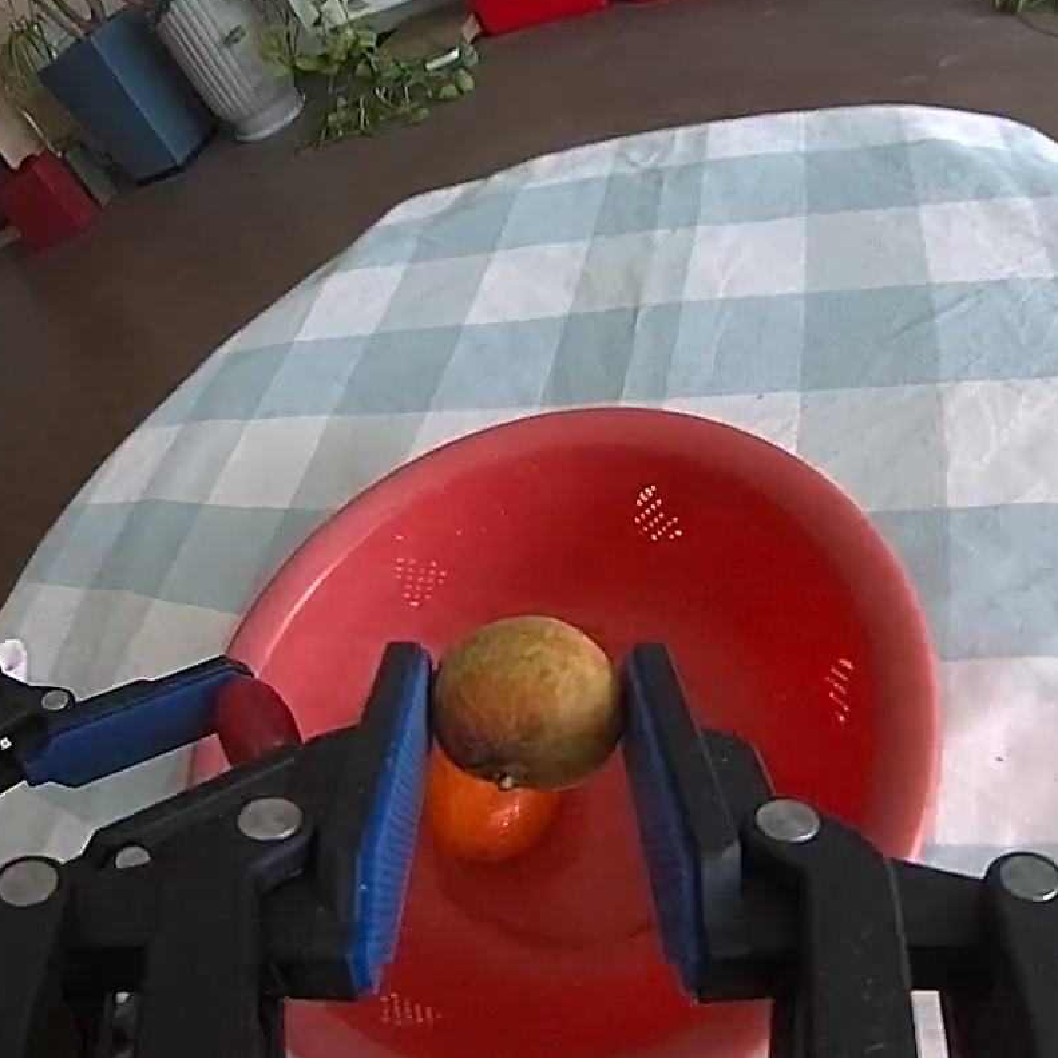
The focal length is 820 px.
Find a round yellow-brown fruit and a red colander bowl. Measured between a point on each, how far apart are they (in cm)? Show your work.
Round yellow-brown fruit: pixel (522, 704), depth ~ 10.8 cm
Red colander bowl: pixel (530, 1006), depth ~ 17.5 cm
Difference in the image plane ~ 10.5 cm
Depth difference = 17.5 - 10.8 = 6.7 cm
Distance = sqrt(difference in the image plane**2 + depth difference**2) = sqrt(10.5**2 + 6.7**2) = 12.5 cm
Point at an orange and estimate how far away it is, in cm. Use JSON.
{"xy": [486, 825], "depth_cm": 19.9}
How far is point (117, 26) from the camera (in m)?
1.924
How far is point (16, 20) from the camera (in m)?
2.067
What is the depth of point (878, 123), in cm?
37.1
